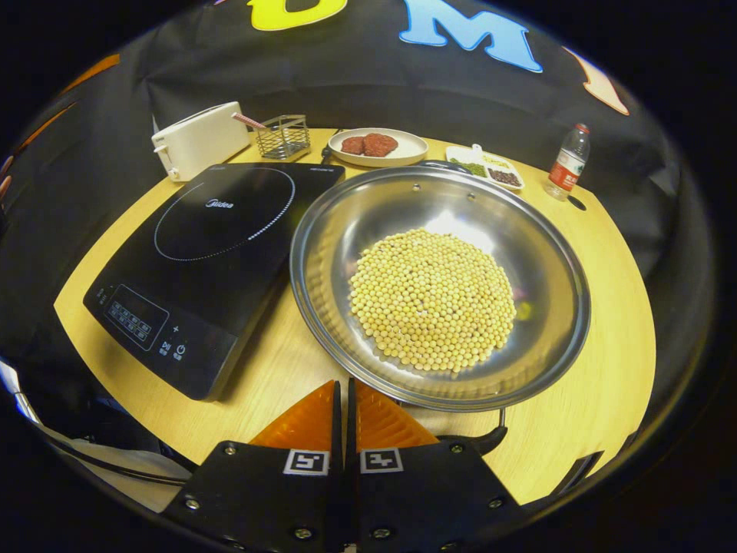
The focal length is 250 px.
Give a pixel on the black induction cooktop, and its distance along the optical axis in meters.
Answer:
(209, 245), 0.219 meters

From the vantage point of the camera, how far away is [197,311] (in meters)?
0.170

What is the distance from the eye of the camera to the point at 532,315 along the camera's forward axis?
206 millimetres

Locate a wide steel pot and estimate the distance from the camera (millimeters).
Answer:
(538, 254), 231 millimeters

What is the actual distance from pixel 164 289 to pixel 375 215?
0.781 ft

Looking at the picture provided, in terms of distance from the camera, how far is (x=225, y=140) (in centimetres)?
40.9

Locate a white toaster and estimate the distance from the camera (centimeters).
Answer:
(199,140), 34.0 centimeters

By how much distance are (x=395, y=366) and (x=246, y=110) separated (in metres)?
0.889

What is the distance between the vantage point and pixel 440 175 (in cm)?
25.6

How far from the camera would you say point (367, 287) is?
23.0cm

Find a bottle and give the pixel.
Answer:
(570, 162)

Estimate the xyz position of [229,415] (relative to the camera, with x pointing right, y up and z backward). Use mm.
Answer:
(-115, -136, -155)

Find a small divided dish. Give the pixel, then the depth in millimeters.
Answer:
[487, 165], 439 millimeters

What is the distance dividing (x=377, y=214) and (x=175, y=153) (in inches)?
16.96

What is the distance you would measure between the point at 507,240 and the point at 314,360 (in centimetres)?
25.8

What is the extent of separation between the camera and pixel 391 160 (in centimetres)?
38.2

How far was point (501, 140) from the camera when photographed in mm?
482

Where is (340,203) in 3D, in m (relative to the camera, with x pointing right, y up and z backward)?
(-0.026, 0.082, -0.233)

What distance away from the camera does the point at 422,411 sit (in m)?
0.176

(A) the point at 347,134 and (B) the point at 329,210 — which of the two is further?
(A) the point at 347,134

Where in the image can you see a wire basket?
(283, 137)

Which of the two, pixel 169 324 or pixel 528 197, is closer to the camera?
pixel 169 324

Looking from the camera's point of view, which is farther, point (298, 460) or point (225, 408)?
point (225, 408)
